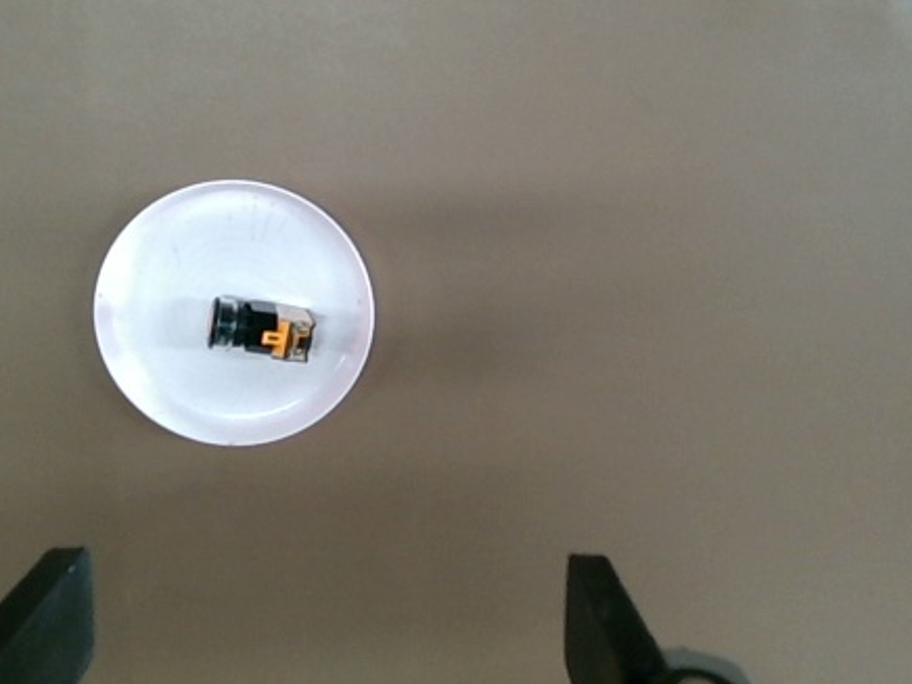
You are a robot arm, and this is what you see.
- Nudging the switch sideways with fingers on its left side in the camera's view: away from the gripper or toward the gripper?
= toward the gripper
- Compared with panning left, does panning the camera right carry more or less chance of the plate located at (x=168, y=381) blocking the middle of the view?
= less
